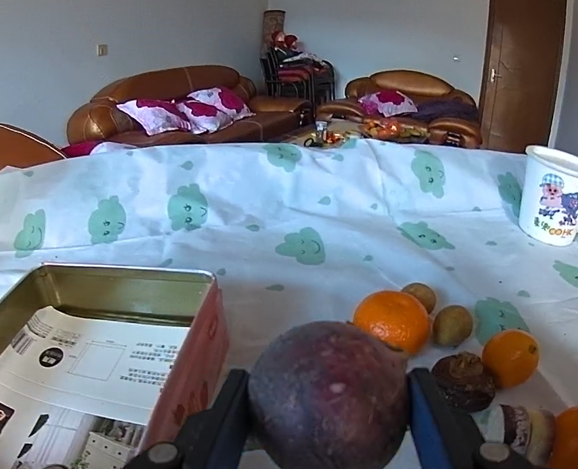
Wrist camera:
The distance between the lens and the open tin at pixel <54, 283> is 9.8 inches.
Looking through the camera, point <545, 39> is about 125.6 inches away.
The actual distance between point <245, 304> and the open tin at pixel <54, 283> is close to 5.8 inches.
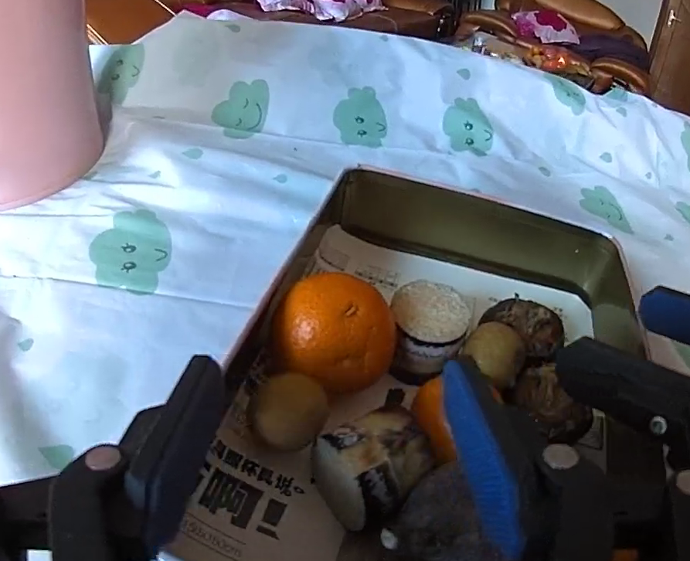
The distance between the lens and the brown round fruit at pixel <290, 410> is 6.0 inches.
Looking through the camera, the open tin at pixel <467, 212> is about 9.3 inches away.
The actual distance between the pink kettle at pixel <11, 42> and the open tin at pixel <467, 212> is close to 10.8 inches.
